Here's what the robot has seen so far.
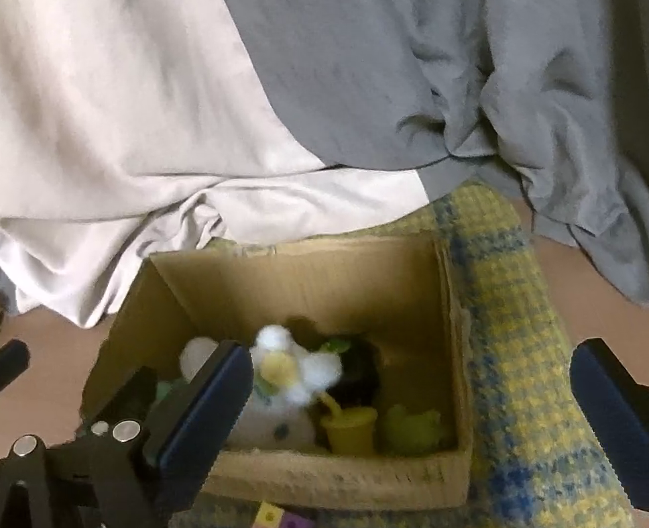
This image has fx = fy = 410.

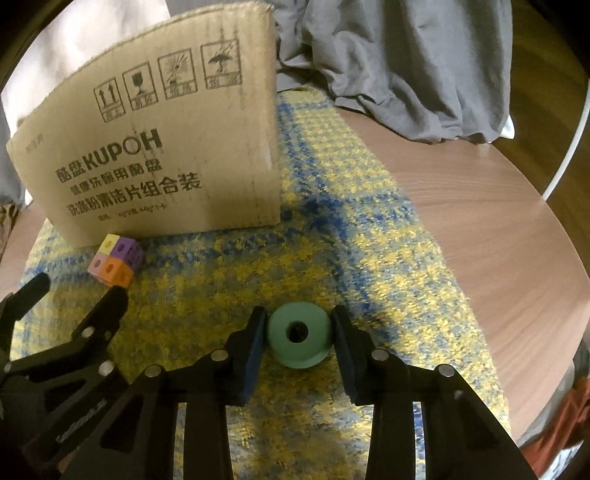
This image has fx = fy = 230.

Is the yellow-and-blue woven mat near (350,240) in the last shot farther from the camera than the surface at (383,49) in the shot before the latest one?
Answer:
No
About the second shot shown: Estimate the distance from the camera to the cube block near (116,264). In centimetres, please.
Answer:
13.2 cm
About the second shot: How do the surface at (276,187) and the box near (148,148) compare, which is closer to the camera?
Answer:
The box near (148,148)
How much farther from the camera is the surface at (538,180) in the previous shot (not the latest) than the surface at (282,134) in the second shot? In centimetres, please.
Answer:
16.2 cm
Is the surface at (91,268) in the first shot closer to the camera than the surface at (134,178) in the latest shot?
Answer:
No
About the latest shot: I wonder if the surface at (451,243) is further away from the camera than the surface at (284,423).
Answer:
Yes
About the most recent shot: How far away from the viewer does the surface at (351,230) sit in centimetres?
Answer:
17.1 cm
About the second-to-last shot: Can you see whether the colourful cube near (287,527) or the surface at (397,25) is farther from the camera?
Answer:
The surface at (397,25)
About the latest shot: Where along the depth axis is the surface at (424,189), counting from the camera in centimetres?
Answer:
21.7 cm
